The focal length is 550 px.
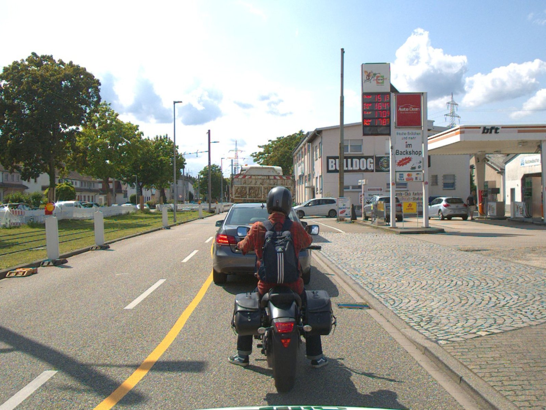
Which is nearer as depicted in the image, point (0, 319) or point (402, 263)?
point (0, 319)

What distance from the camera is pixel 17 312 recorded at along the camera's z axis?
8.01 metres

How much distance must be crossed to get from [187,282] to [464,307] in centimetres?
512

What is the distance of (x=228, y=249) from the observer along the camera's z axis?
954cm

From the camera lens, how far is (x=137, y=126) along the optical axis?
199ft

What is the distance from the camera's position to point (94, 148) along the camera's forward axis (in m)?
55.6

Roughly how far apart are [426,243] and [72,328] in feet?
43.3

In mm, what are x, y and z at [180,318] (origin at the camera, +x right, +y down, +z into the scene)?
(-1236, 1439, 7343)

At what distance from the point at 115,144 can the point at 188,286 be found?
49558 mm

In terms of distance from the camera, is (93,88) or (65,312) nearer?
(65,312)

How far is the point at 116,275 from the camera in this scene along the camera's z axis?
1180 cm

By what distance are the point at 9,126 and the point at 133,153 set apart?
2101 cm

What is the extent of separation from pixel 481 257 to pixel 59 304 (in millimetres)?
9810

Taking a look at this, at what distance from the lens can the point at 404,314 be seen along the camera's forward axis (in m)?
7.44

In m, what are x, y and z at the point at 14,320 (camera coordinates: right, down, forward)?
(-3.43, 1.46, 7.31)

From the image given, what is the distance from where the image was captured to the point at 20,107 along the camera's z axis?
3844 cm

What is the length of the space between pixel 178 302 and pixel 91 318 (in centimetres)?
138

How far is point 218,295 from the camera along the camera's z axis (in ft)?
29.6

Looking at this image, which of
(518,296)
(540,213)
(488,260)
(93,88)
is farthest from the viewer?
(93,88)

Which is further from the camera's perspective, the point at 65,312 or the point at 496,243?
the point at 496,243

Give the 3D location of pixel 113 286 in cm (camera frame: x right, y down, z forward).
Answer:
(-292, 143, 1011)

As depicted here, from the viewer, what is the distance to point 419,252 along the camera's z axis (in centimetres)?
1522

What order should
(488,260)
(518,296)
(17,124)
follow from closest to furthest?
(518,296) → (488,260) → (17,124)
